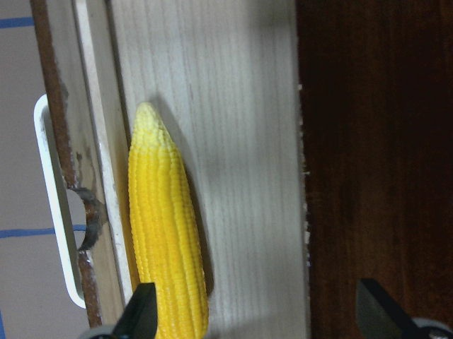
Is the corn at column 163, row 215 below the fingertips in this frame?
No
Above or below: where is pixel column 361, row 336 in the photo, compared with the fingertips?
Below
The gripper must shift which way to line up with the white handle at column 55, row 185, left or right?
Left
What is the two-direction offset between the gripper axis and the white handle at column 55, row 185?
Left by 0.140 metres, up by 0.037 metres
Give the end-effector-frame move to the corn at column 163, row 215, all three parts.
Left by 0.062 metres, up by 0.014 metres, forward by 0.086 metres
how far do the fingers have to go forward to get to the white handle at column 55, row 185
0.084 metres
